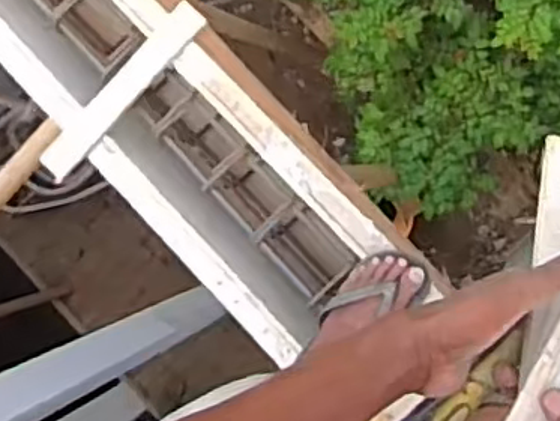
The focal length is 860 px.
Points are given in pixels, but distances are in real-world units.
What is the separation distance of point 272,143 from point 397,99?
4.128ft

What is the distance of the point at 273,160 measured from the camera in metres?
1.381

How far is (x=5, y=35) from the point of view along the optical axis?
4.835ft

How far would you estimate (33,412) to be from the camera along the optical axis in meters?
2.768

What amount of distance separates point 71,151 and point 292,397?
1.039 meters

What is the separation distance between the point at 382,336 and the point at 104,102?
3.266ft

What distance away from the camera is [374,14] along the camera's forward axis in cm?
232.9

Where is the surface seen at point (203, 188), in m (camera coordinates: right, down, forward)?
(-0.124, -0.038, 1.446)

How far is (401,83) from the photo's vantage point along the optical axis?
2.558 meters

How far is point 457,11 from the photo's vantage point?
90.22 inches

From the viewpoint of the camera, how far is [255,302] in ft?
4.587

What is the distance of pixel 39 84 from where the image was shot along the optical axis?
145.0 cm

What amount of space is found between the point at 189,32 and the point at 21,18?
306mm

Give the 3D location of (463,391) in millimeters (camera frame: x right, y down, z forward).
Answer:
(124, 122, 575)

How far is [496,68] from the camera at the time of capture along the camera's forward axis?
2.561m

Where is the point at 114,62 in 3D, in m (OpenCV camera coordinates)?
(-0.271, -0.247, 1.456)
